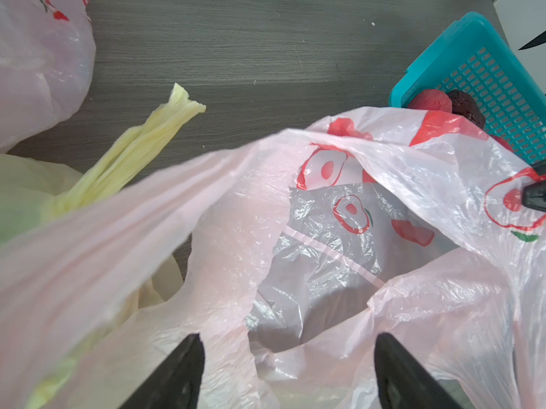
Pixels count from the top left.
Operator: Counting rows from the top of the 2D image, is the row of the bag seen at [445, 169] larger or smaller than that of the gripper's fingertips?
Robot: The row number is smaller for the bag seen at [445, 169].
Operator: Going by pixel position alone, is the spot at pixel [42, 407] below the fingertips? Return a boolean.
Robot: True.
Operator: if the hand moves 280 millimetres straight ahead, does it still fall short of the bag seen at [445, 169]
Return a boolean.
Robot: false
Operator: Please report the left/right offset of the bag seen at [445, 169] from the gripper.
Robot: It comes to 11.9 centimetres to the right.
